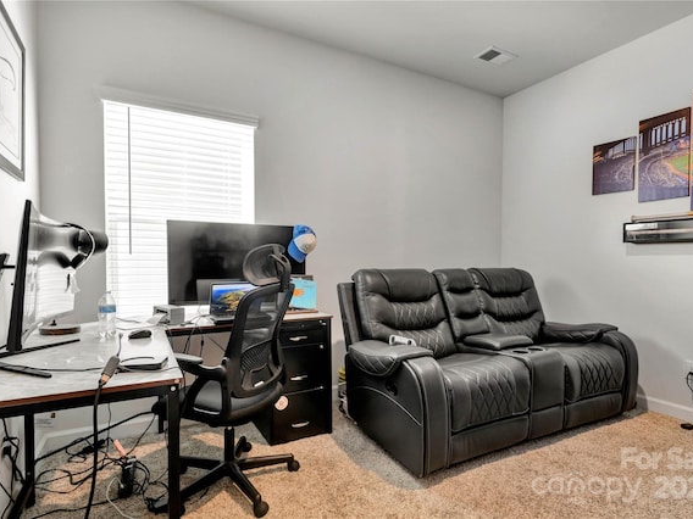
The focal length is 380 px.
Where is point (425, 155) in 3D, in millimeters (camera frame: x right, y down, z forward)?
(753, -995, 3624)

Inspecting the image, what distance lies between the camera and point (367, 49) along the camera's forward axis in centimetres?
317

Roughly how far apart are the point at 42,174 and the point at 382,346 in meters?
2.23

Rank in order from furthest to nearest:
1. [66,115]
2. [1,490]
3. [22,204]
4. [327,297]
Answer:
1. [327,297]
2. [66,115]
3. [22,204]
4. [1,490]

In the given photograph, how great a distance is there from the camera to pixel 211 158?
109 inches

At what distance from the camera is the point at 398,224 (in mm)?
3487

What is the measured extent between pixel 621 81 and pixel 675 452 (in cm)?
273

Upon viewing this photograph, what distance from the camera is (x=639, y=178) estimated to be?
2896 millimetres

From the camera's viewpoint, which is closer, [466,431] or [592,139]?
[466,431]

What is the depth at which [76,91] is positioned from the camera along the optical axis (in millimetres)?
2339

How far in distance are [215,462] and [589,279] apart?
3.17 metres

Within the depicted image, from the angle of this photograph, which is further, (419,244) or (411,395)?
(419,244)

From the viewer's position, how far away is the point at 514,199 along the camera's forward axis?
3.94 meters

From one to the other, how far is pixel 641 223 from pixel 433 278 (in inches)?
64.2

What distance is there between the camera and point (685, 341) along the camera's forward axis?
2.66 m

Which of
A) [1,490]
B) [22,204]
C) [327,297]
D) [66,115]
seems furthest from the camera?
[327,297]

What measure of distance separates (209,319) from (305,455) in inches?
37.8

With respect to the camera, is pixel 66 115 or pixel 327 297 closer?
pixel 66 115

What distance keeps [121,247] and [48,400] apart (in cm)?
157

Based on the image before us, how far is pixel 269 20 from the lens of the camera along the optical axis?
9.14 feet

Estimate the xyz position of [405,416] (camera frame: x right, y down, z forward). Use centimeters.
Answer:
(31, 81, 198)

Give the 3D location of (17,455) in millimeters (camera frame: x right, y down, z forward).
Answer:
(-1513, 902, 1803)

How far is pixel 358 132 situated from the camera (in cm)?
327
